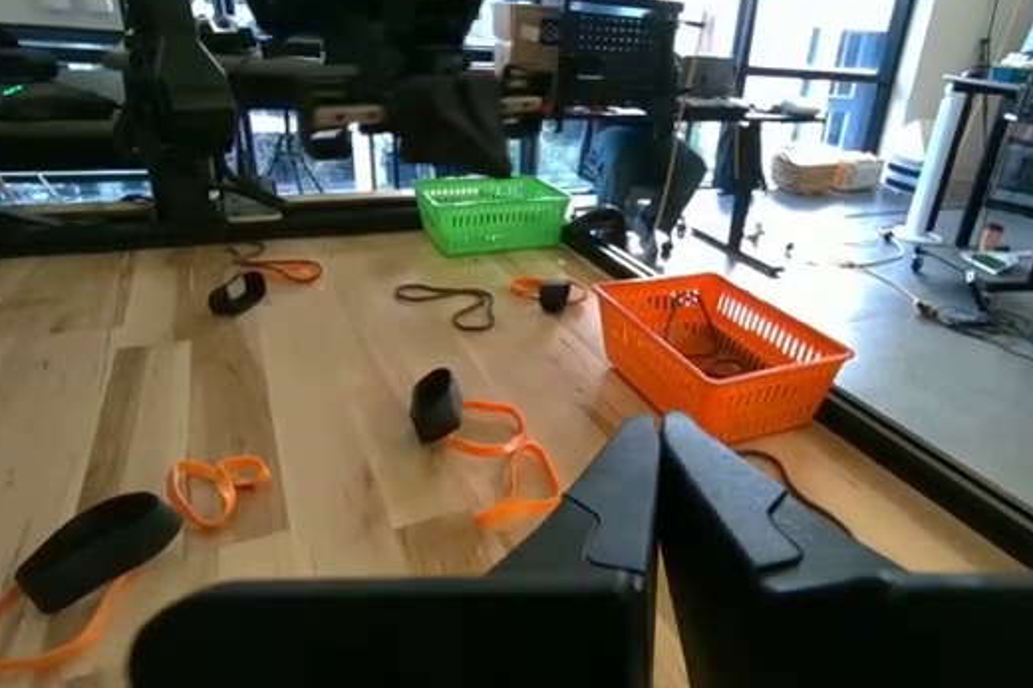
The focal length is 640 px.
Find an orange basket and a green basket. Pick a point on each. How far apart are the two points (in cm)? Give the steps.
Orange basket: at (690, 329), depth: about 50.4 cm
Green basket: at (485, 217), depth: about 65.3 cm
Difference across the image: about 21.9 cm
Depth difference = 65.3 - 50.4 = 14.9 cm
Distance = sqrt(difference across the image^2 + depth difference^2) = sqrt(21.9^2 + 14.9^2) = 26.5 cm
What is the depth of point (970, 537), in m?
0.336
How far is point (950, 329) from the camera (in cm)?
280.8
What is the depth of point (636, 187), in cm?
301.4
